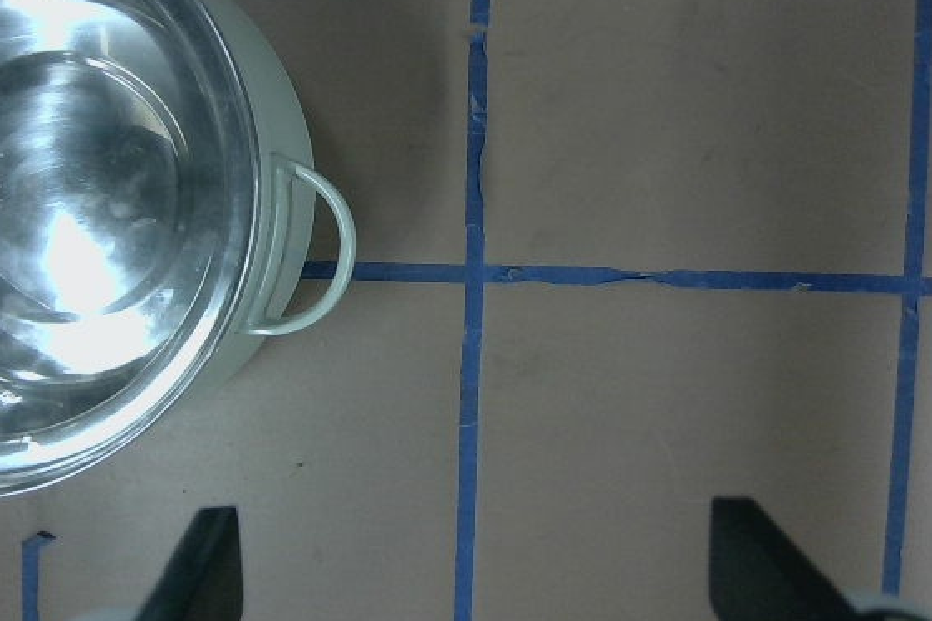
Projected onto the approach axis, the distance from the fingertips to the pot near (273,278) comes to 170 millimetres.
The left/right displacement of the pot near (273,278) relative to the tool tip is 72 millimetres left.
